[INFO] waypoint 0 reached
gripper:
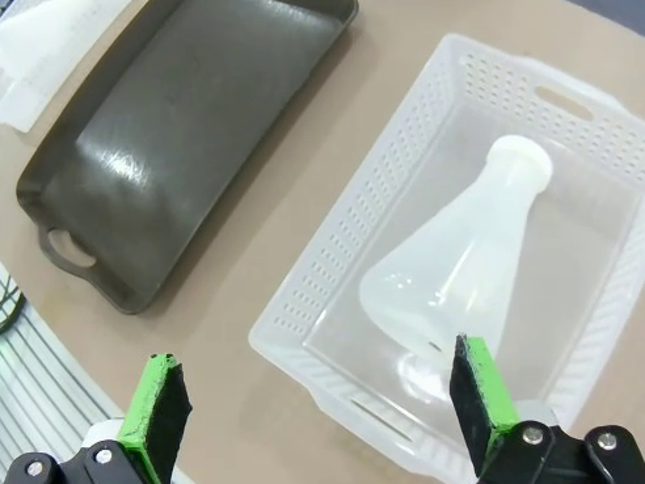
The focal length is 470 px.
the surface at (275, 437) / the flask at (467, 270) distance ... 20.9 centimetres
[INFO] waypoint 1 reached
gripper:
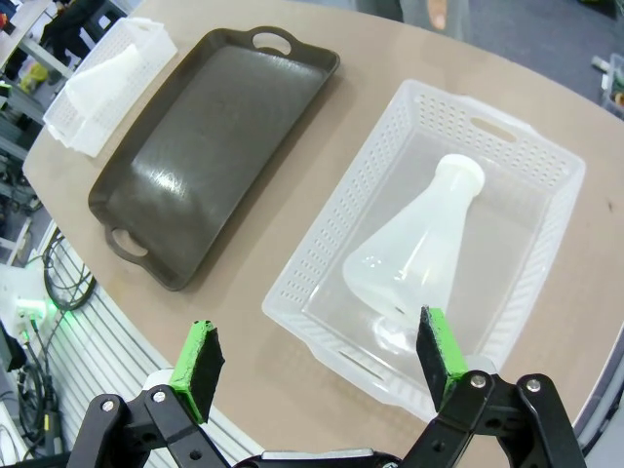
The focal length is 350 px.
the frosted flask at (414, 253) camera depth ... 30.4 centimetres
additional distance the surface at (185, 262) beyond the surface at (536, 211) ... 10.5 centimetres
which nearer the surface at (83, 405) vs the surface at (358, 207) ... the surface at (358, 207)
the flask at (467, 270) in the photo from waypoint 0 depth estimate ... 30.2 centimetres
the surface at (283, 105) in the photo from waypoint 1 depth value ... 47.4 centimetres
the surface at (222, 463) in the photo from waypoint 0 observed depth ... 37.9 centimetres
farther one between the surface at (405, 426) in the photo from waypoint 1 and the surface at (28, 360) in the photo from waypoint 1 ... the surface at (28, 360) in the photo from waypoint 1
